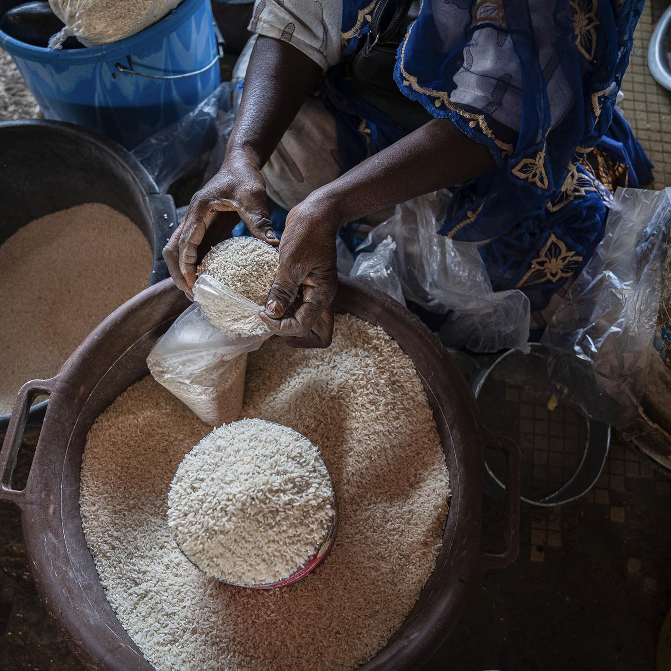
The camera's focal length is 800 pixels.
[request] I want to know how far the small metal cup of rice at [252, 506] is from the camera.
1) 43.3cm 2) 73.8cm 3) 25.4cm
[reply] 2) 73.8cm
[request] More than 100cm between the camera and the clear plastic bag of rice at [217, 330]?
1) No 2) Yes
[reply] 1) No
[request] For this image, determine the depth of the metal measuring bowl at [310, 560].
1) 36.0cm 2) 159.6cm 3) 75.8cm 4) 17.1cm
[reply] 3) 75.8cm
